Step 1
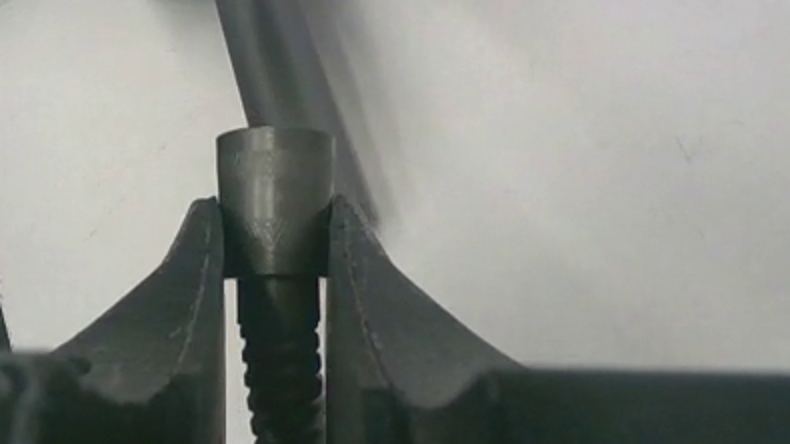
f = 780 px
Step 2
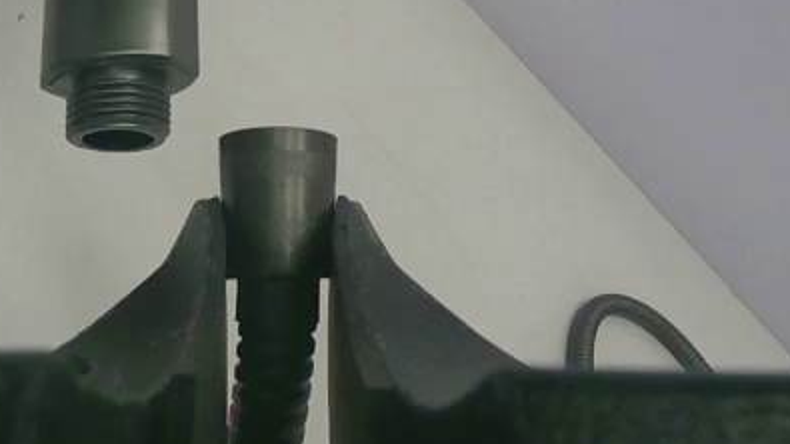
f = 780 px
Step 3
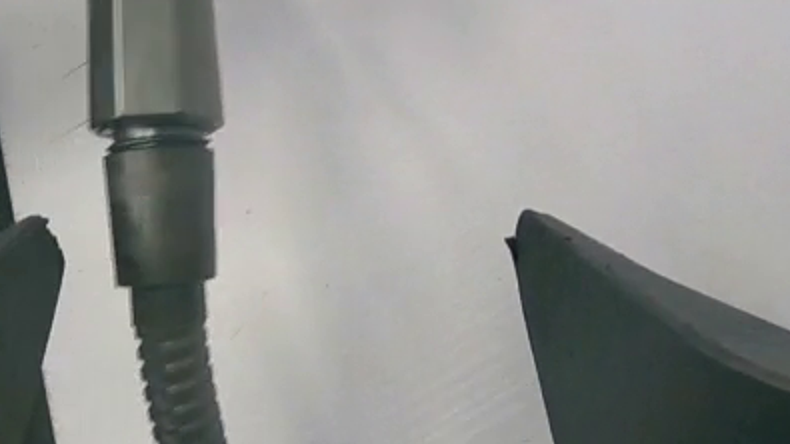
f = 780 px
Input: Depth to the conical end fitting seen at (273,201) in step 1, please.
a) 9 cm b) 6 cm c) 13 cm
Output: c)
